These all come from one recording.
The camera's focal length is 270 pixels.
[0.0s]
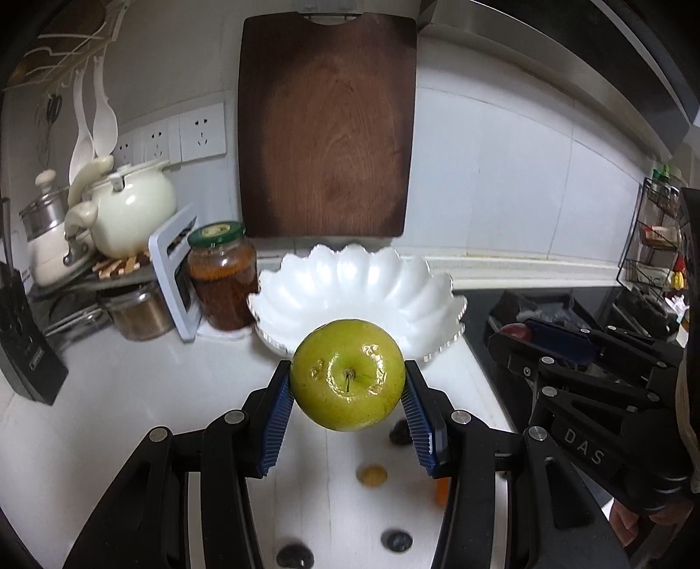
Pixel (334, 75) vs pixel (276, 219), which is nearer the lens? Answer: pixel (334, 75)
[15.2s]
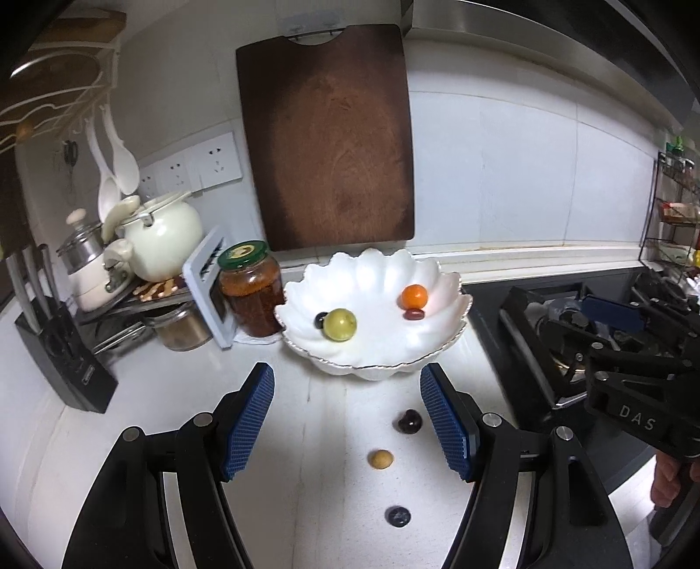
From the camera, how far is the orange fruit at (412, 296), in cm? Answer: 42.1 centimetres
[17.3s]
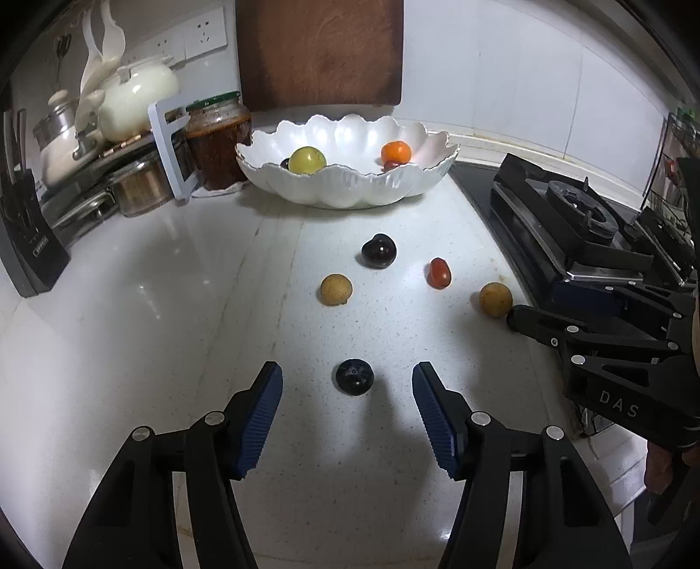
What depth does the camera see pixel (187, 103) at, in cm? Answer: 28.9 centimetres
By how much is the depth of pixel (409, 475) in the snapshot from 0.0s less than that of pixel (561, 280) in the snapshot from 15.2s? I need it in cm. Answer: 23.7 centimetres
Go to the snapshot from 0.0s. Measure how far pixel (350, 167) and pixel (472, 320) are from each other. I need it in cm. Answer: 30.8 centimetres
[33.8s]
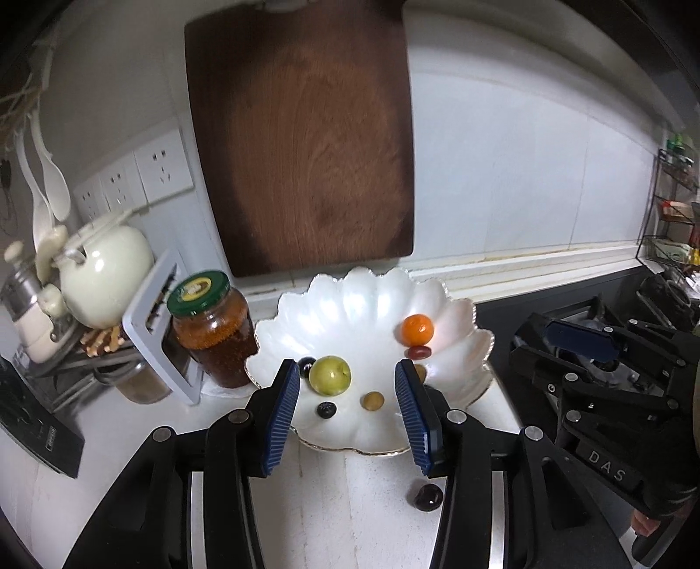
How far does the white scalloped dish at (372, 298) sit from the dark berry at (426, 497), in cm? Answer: 28.9 centimetres
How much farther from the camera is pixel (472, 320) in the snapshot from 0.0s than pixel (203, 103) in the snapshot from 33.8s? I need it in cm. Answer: 17.9 centimetres
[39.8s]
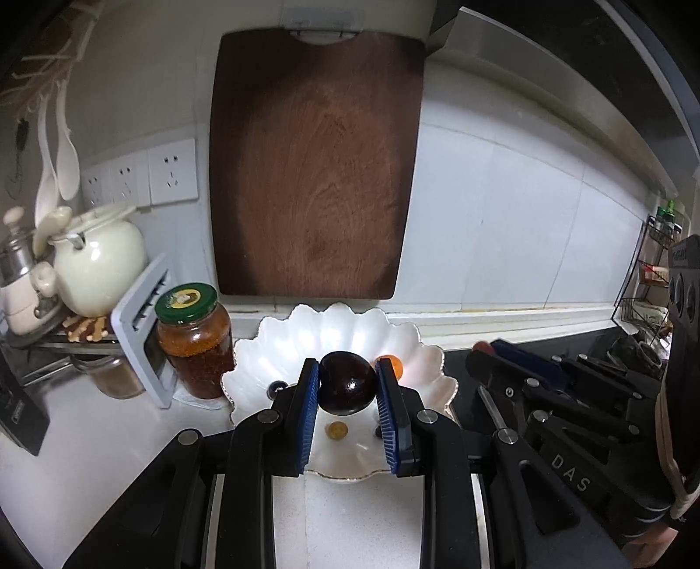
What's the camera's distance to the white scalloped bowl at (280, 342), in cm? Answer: 38.5 centimetres
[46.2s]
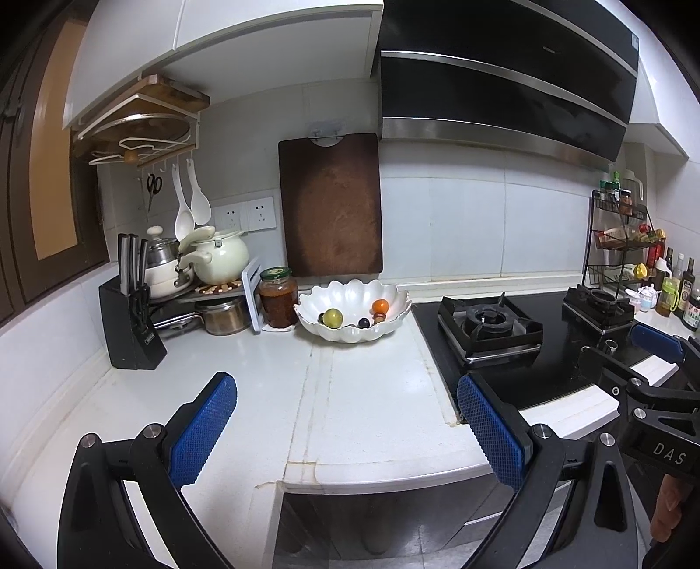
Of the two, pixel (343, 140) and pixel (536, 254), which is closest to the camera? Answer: pixel (343, 140)
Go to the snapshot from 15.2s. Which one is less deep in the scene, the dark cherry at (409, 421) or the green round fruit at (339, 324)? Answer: the dark cherry
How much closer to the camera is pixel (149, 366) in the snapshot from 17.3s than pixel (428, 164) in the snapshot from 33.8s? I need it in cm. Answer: 16.9 centimetres
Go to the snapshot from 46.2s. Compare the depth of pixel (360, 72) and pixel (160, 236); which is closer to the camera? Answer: pixel (360, 72)
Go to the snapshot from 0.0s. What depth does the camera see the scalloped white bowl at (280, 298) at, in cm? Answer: 38.7 centimetres
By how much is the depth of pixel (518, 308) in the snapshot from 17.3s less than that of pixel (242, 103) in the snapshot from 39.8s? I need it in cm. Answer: 7.7 centimetres
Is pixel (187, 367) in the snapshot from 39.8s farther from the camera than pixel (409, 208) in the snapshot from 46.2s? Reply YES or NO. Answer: NO
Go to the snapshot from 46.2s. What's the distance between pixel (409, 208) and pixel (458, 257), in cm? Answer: 21.3 centimetres
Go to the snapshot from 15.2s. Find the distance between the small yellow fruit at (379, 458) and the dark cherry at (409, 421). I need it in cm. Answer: 5.4 centimetres
